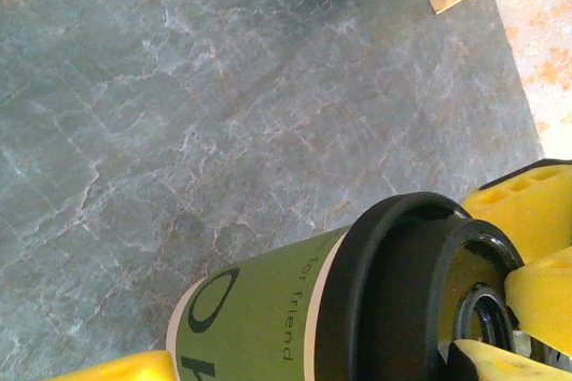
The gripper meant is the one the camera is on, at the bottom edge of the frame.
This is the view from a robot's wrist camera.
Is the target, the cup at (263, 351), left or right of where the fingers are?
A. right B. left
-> B
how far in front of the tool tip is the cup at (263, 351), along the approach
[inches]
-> 0.5 in
